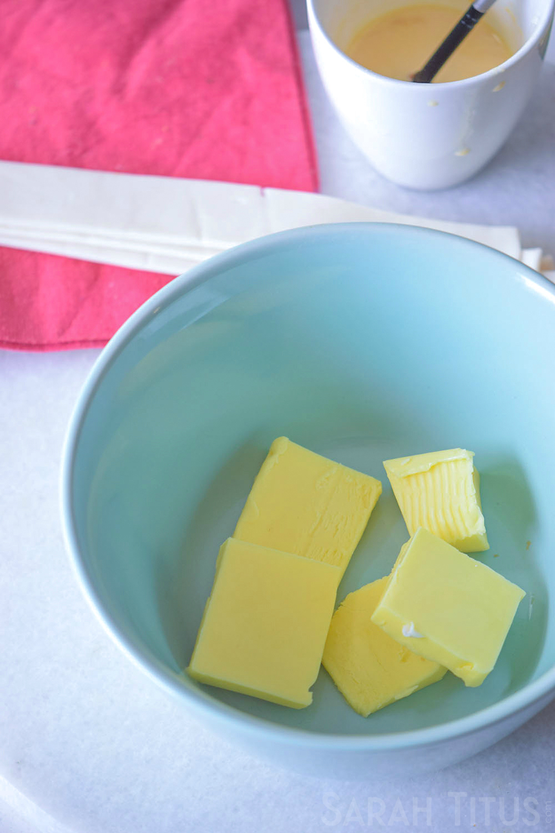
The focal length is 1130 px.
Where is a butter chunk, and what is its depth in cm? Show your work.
Position in the image: (266, 623)
Edge pixels: (251, 693), (278, 551)
Size in the image = √((278 - 251)² + (693 - 551)²) = 145 px
Actual size ≈ 4.8 cm
Depth = focal length · actual size / size in the image = 1130 · 4.8 / 145 = 37.4 cm
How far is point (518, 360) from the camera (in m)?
0.397
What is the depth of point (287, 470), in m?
0.414
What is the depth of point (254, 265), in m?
0.393
